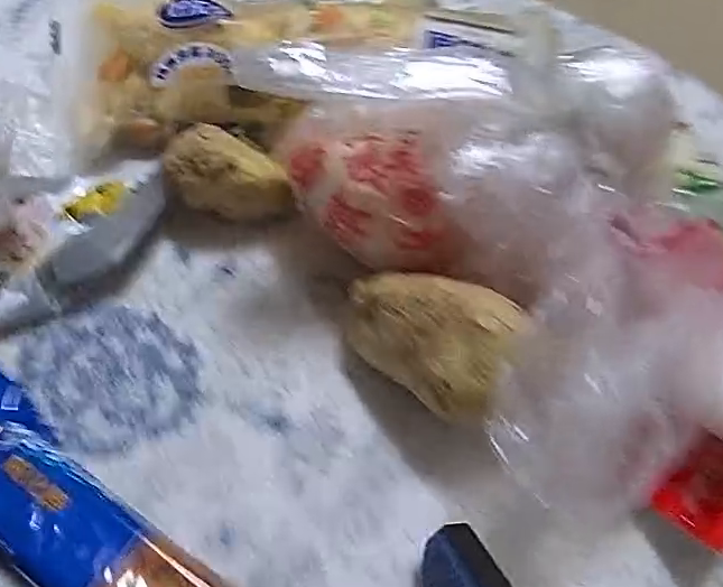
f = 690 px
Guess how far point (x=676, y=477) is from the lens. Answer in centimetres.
It's about 12.6 cm away.
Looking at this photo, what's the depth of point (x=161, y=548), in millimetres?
97 mm.
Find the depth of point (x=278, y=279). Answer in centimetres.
Its depth is about 15.4 cm.
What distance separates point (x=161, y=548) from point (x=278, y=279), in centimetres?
The distance is about 7.1 cm.
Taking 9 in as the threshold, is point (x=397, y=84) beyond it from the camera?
no
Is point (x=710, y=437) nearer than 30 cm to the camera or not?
yes
